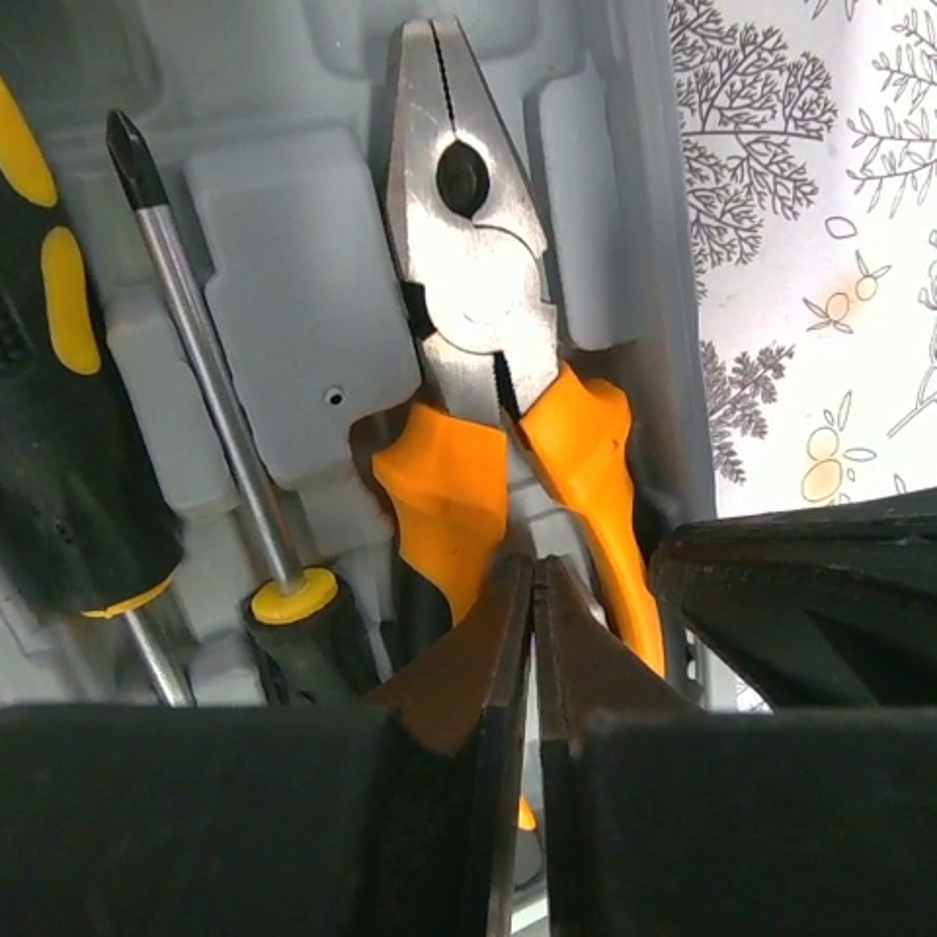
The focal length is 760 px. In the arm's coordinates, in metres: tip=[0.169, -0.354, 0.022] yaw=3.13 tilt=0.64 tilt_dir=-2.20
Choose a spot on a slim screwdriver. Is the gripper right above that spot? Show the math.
Slim screwdriver: at (20, 381)
Going straight down, the gripper lands at: (505, 548)
Gap right in the image ≈ -0.074 m
Gap up in the image ≈ 0.048 m
Image right, in the arm's axes = (cos(yaw), sin(yaw)) = (cos(3.13), sin(3.13)) = (-1.000, 0.012)
Image up, in the arm's axes = (-sin(yaw), cos(yaw)) = (-0.012, -1.000)
Move = gap right · image right + gap up · image up = -0.074 · (-1.000, 0.012) + 0.048 · (-0.012, -1.000) = (0.073, -0.049) m
New position = tip + move = (0.169, -0.354) + (0.073, -0.049) = (0.242, -0.403) m
Length of the move = √(0.073² + (-0.049)²) = 0.088 m
Lined up (within 0.02 m)? 0.088 ≥ 0.02, so no
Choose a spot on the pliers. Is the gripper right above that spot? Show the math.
Pliers: at (467, 235)
Going straight down, the gripper lands at: (505, 548)
Gap right in the image ≈ -0.012 m
Gap up in the image ≈ 0.064 m
Image right, in the arm's axes = (cos(yaw), sin(yaw)) = (cos(3.13), sin(3.13)) = (-1.000, 0.012)
Image up, in the arm's axes = (-sin(yaw), cos(yaw)) = (-0.012, -1.000)
Move = gap right · image right + gap up · image up = -0.012 · (-1.000, 0.012) + 0.064 · (-0.012, -1.000) = (0.011, -0.064) m
New position = tip + move = (0.169, -0.354) + (0.011, -0.064) = (0.180, -0.418) m
Length of the move = √(0.011² + (-0.064)²) = 0.065 m
Lined up (within 0.02 m)? 0.065 ≥ 0.02, so no
